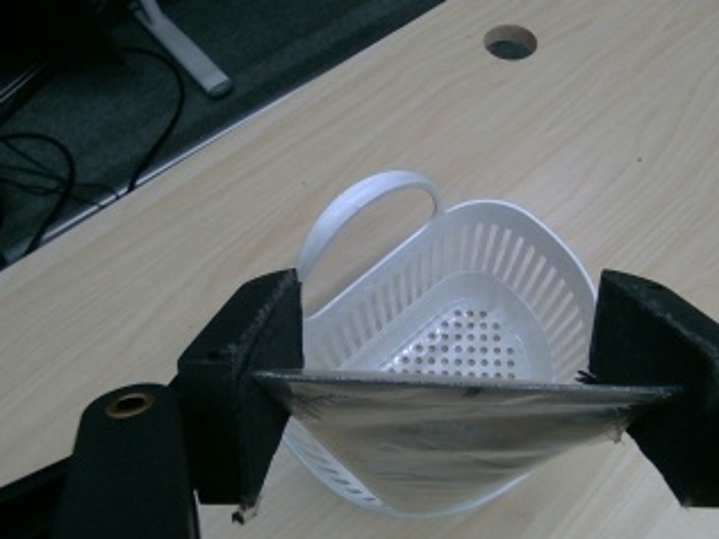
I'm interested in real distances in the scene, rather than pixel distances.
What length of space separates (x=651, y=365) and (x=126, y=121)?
149.7cm

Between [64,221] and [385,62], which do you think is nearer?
[385,62]

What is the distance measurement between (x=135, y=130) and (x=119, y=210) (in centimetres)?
107.3

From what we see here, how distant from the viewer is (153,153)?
1308 millimetres

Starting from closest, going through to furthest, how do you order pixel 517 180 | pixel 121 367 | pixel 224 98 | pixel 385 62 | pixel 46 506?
pixel 46 506 < pixel 121 367 < pixel 517 180 < pixel 385 62 < pixel 224 98

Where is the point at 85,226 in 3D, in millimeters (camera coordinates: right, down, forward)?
(-207, -33, 395)

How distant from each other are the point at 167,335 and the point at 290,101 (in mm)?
224

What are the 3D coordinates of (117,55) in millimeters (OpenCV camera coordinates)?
(-687, -611, 1474)

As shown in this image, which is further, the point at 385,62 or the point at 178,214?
the point at 385,62

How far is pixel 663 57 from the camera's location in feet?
1.393

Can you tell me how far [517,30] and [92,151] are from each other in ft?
3.945

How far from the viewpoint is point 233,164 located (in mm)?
411

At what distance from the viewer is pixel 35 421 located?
329 millimetres

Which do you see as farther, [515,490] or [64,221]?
[64,221]

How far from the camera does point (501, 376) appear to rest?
12.09 inches

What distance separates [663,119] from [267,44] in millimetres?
1279

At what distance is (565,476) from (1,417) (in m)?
0.352

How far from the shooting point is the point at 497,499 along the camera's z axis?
27.8 centimetres

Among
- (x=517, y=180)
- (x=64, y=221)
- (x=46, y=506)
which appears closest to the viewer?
(x=46, y=506)

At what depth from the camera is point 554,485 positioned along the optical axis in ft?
0.912

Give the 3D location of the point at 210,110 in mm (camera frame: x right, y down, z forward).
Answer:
(-391, -422, 1350)

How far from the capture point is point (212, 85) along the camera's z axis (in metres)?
1.336

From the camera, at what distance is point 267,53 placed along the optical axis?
1.427 metres
